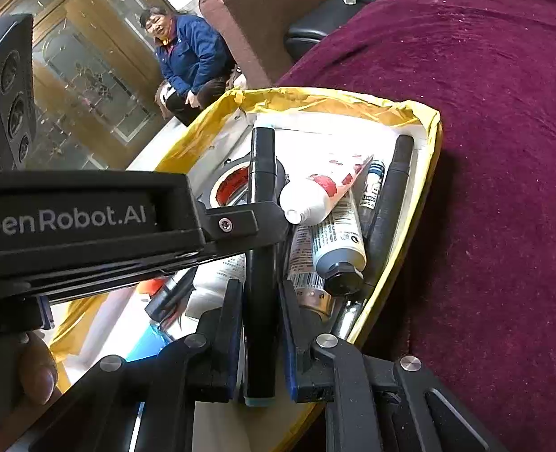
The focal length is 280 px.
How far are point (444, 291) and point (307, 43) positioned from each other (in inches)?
50.69

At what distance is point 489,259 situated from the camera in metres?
0.116

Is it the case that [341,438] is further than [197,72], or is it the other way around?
[197,72]

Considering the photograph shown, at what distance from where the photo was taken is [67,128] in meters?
2.060

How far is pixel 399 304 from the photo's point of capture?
0.129 metres

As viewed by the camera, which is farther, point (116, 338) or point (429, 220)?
point (116, 338)

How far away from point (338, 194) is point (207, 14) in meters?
1.324

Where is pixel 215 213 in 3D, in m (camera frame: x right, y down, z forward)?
(-0.021, -0.004, 0.093)

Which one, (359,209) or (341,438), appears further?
(359,209)

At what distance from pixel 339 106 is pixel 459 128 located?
95mm

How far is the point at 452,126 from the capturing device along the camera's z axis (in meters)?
0.169

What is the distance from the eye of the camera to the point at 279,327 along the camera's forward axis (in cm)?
10.6

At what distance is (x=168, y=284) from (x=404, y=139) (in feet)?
0.617

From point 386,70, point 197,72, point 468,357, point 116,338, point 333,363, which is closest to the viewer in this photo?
point 333,363

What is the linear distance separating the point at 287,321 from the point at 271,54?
4.465 feet

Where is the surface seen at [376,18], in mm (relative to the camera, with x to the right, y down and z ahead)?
(152, -303, 303)

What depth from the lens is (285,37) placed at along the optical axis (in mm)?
1122

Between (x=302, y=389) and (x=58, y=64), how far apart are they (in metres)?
3.200

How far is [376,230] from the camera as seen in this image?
0.138 metres

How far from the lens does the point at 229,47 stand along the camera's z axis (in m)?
1.130

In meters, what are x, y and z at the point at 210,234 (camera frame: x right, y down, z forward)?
(-0.022, 0.003, 0.087)

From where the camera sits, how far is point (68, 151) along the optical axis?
2158 millimetres

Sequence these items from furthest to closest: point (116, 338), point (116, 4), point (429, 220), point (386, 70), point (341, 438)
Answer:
point (116, 4) > point (386, 70) > point (116, 338) > point (429, 220) > point (341, 438)
